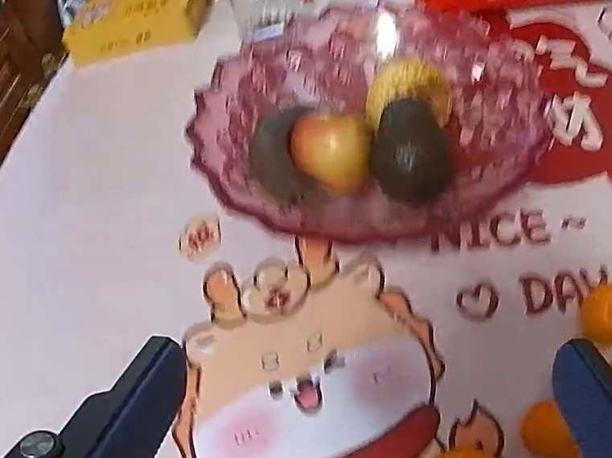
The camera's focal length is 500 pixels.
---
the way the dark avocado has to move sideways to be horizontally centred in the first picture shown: left.
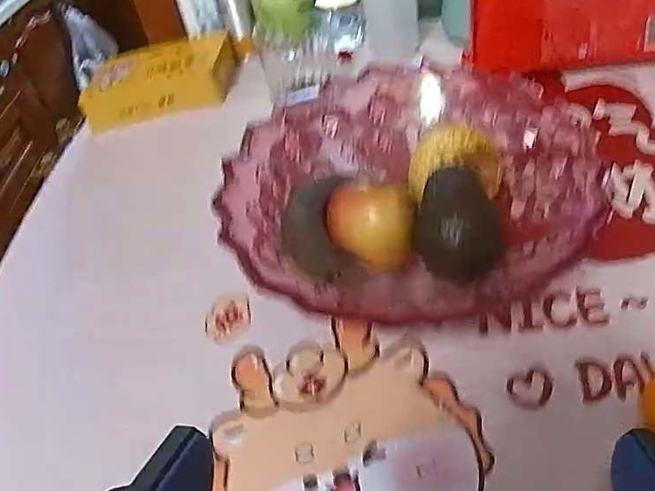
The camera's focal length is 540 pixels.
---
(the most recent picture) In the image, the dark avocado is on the right.
